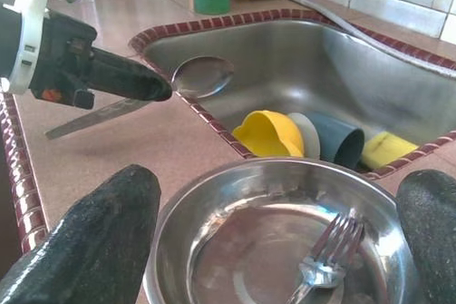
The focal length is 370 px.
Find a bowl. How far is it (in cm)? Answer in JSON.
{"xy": [234, 234], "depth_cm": 21.8}
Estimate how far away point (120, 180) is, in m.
0.085
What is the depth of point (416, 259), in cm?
8.9
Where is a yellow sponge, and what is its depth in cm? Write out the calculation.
Location: (385, 148)
Opposite edges: (362, 159), (402, 138)
Span in pixels = √((402 − 362)² + (159 − 138)²) = 45 px
Physical span ≈ 6.5 cm
Distance from the camera = focal length × physical span ÷ span in pixels = 370 × 6.5 ÷ 45 = 53.4 cm
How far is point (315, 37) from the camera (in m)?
0.619
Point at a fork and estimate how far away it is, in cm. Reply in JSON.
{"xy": [323, 268], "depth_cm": 20.2}
